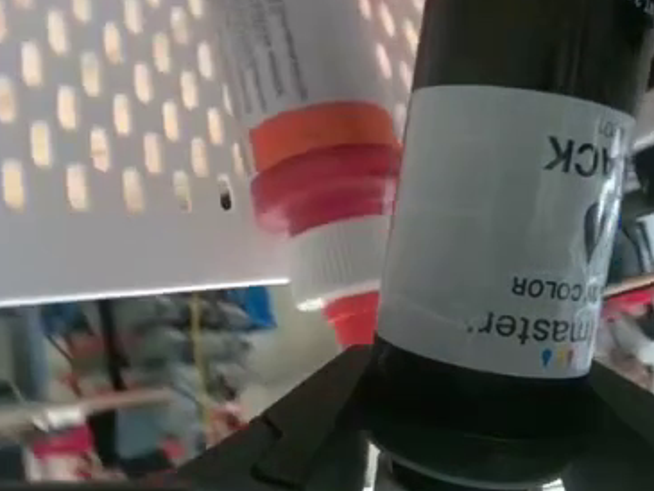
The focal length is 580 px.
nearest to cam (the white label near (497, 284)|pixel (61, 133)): The white label near (497, 284).
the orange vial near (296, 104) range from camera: 0.132 m.
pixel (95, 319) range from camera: 2.807 m.
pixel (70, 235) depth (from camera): 0.124 m.
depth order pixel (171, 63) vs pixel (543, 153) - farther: Pixel (171, 63).
